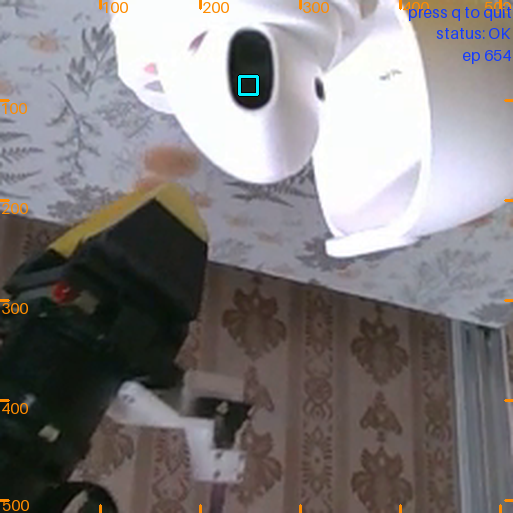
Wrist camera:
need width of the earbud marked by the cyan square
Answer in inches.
Best guess: 0.5 inches.

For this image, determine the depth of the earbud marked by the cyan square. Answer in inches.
About 2.6 inches from the camera.

